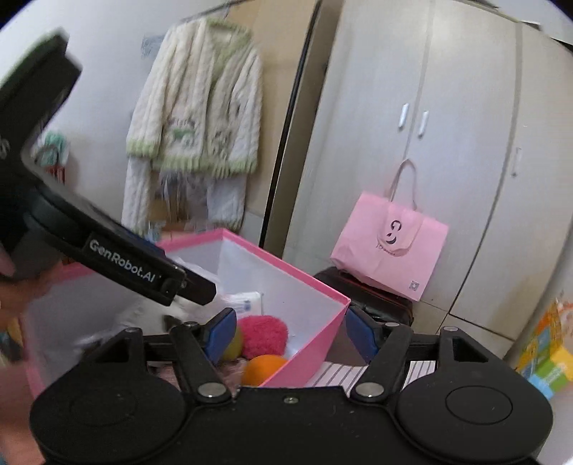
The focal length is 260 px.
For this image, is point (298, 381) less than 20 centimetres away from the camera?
No.
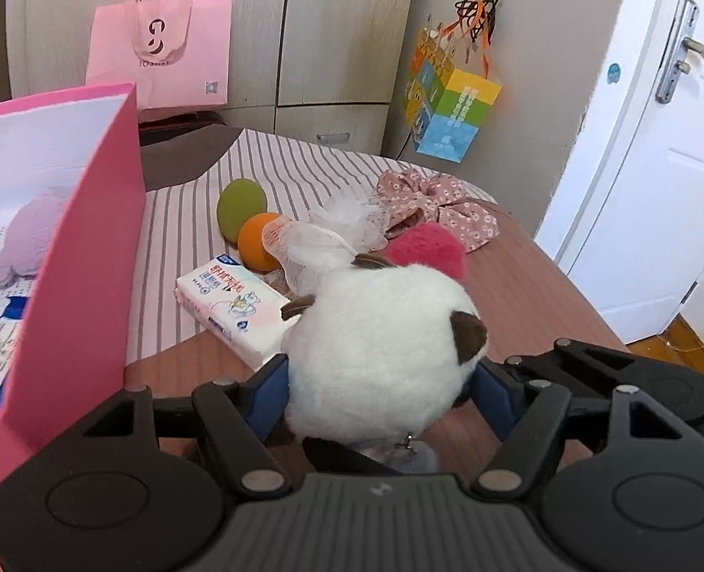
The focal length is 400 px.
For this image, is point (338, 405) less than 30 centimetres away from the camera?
Yes.
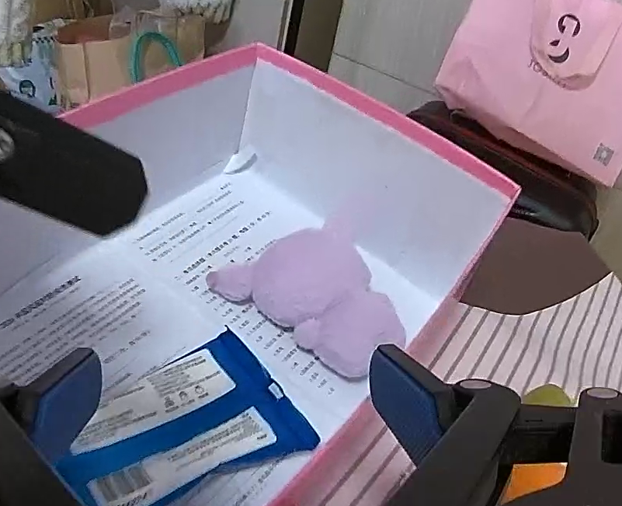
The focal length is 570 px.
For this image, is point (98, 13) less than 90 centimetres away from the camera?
No.
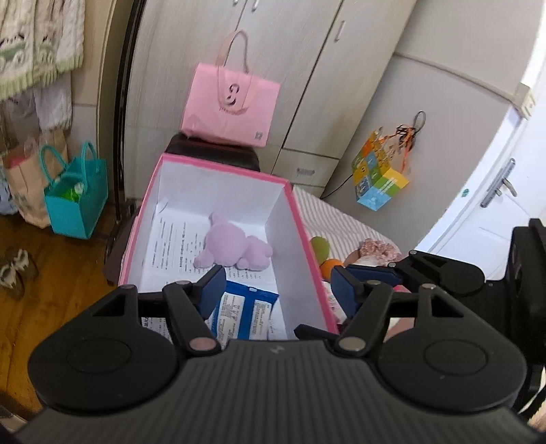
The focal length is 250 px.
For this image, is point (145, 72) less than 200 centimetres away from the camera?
Yes.
